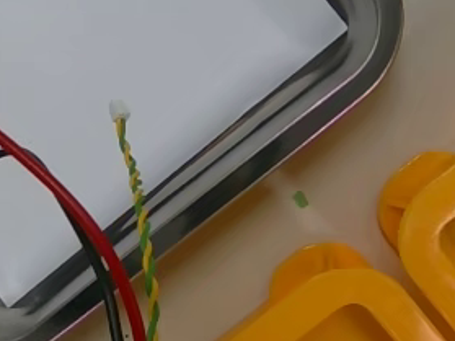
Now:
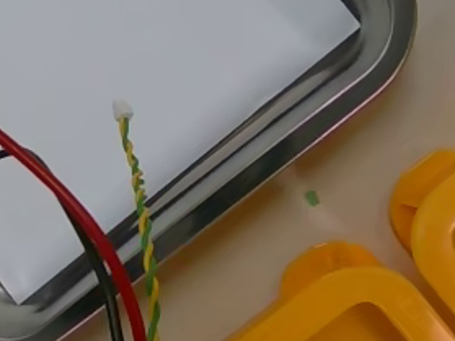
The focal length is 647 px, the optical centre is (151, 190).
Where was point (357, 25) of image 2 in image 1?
[345, 28]
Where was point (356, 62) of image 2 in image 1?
[344, 65]
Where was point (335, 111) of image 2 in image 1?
[323, 114]
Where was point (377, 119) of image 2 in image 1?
[365, 121]
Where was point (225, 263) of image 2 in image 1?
[215, 265]
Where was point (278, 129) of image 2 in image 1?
[266, 132]
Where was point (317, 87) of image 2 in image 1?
[305, 89]
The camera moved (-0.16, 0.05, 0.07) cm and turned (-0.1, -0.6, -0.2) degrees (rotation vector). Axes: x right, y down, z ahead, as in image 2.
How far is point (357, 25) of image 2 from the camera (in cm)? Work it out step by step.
Match in image 1: (345, 28)
Lens distortion: small
Corrected for the turn = (345, 28) rotated by (0.1, 0.6, 0.2) degrees = (353, 27)
Disparity in x = 353 - 357 = -4 px, too small to triangulate
Depth by eye ≈ 27.8 cm
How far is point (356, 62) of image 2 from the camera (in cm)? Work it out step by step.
Match in image 1: (344, 65)
Lens distortion: small
Corrected for the turn = (344, 65) rotated by (0.1, 0.6, 0.2) degrees = (352, 64)
Disparity in x = 352 - 356 = -4 px, too small to triangulate
Depth by eye ≈ 27.1 cm
